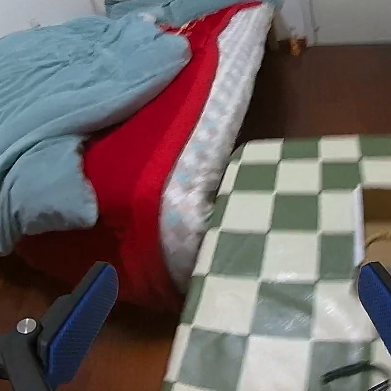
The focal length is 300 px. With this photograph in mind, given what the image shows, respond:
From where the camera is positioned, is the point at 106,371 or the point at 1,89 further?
the point at 106,371

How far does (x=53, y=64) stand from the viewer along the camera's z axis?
0.827 meters

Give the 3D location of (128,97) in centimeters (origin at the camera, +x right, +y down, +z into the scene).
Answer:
(-17.3, -24.2, 70.3)

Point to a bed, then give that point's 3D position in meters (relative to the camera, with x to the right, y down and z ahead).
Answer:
[119, 101], at (-0.193, -0.227, 0.686)

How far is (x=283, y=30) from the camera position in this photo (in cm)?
198.3

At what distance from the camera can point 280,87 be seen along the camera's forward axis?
1.643 metres

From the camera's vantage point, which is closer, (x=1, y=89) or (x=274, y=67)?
(x=1, y=89)

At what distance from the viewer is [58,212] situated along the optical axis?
48.8 cm

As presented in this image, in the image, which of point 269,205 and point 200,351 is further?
point 269,205

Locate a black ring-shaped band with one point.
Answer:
[355,377]

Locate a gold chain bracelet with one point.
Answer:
(390,243)

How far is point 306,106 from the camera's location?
4.630 ft

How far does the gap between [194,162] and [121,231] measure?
0.194 m

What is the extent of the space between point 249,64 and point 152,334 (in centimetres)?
94.5

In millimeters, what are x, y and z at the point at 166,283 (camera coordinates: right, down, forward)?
(-60, 173, 563)

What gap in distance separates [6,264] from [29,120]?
1.027m

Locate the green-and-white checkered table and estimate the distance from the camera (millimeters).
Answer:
(282, 187), 476 millimeters

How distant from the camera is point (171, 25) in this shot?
1.685 meters

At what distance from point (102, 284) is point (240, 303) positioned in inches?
11.63

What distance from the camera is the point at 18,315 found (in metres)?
1.001

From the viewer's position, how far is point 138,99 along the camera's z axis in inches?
28.36
